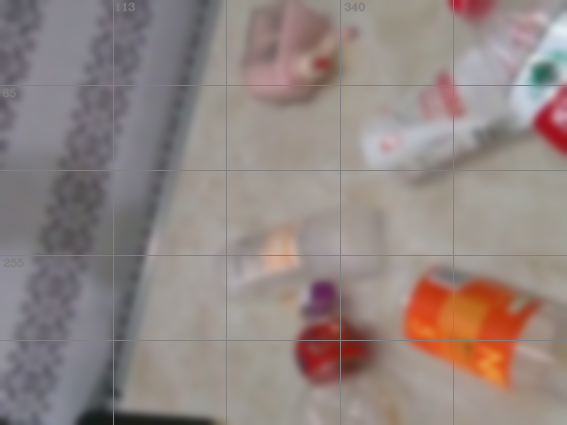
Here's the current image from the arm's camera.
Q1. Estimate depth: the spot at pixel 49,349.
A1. Approximately 81.6cm.

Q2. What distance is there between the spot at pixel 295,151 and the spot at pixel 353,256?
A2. Around 15.9cm, point to point.

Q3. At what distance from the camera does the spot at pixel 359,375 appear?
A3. Close to 52.2cm.

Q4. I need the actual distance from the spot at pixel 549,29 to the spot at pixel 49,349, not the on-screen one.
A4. Just about 67.2cm.

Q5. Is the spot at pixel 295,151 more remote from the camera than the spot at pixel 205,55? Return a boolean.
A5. False

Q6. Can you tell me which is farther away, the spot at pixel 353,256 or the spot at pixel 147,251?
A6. The spot at pixel 147,251 sits farther back.

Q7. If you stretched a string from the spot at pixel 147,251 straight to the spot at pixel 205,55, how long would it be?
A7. Around 25.8cm.

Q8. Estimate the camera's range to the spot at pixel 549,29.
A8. About 39.7cm from the camera.

